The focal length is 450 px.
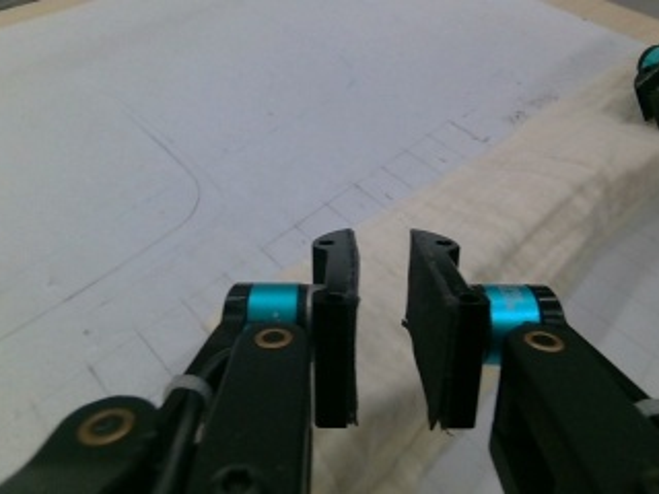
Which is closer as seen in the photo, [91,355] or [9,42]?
[91,355]

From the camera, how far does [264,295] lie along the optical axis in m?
0.09

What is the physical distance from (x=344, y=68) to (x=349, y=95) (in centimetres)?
3.0

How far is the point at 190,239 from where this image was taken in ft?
0.64

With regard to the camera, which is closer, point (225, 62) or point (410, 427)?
point (410, 427)

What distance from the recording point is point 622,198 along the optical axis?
0.699 feet

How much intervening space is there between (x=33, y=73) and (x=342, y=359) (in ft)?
0.95

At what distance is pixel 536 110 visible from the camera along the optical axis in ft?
0.89

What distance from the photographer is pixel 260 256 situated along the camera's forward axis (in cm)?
19.3

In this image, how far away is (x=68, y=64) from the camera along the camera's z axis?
27.7cm

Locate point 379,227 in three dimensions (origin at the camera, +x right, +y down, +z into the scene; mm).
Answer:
(23, -9, 201)

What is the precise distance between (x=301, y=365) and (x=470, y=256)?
0.440 ft

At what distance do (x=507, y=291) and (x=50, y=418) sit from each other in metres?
0.15

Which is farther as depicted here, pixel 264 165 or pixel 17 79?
pixel 17 79

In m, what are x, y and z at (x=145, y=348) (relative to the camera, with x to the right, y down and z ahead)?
(-0.067, 0.037, 0.164)

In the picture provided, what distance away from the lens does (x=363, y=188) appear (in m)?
0.22

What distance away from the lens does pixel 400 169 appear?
231mm

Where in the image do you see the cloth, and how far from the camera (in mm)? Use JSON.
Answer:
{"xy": [538, 190], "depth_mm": 203}
